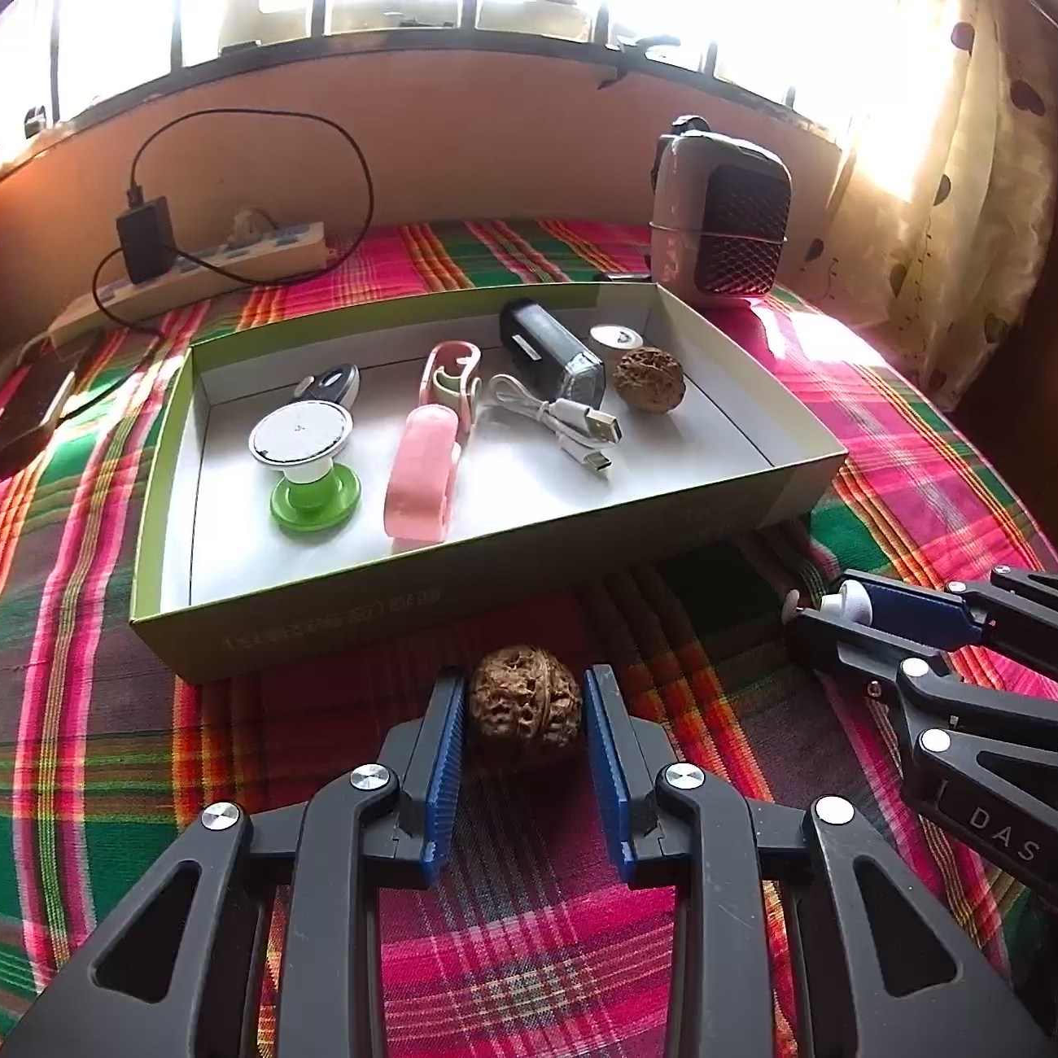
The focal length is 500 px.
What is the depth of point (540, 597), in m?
0.151
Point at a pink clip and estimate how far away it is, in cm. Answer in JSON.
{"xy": [417, 509], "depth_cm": 14.4}
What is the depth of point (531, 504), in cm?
17.5
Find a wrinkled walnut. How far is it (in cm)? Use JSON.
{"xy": [525, 703], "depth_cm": 10.6}
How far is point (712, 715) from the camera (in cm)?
13.1
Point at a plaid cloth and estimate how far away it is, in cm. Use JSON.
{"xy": [561, 960], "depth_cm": 8.8}
